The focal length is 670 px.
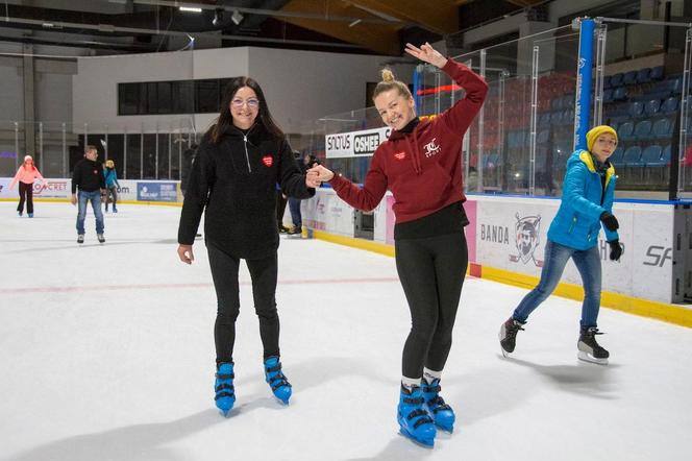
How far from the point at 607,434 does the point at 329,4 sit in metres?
19.0

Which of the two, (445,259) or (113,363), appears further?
(113,363)

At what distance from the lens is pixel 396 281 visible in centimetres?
668

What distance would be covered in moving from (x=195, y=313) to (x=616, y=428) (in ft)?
10.2

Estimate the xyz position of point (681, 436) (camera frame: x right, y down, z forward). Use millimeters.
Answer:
(1257, 772, 2516)

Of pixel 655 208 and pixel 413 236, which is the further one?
pixel 655 208

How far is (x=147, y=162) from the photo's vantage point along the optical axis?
22.0 m

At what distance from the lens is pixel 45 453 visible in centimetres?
229

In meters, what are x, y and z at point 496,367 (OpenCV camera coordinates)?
(0.79, 0.71, 3.50)

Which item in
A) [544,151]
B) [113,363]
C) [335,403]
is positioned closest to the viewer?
[335,403]

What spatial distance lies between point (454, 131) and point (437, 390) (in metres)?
0.99

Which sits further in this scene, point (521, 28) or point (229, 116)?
point (521, 28)

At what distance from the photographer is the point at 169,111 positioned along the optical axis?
23.8 meters

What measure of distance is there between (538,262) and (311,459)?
4.39 m

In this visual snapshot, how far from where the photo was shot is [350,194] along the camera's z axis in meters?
2.55

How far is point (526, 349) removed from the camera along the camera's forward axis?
3.90 meters

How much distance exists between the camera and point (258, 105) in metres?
2.78

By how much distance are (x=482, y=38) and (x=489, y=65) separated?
1168 centimetres

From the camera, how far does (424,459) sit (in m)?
2.26

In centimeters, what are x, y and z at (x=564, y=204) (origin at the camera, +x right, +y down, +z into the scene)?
(115, -13, 354)

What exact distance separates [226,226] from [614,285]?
375cm

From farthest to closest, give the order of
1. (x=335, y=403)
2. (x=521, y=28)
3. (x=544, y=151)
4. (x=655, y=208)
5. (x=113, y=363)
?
1. (x=521, y=28)
2. (x=544, y=151)
3. (x=655, y=208)
4. (x=113, y=363)
5. (x=335, y=403)

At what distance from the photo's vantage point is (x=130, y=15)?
21.4m
